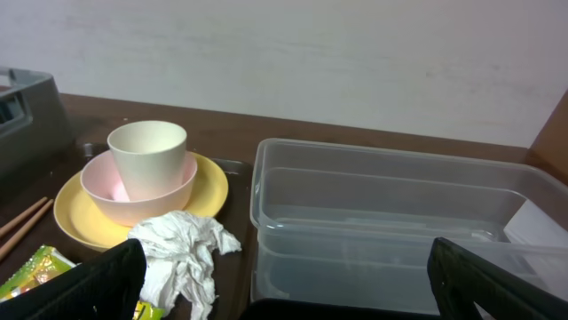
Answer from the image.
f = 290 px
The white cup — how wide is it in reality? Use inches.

2.8

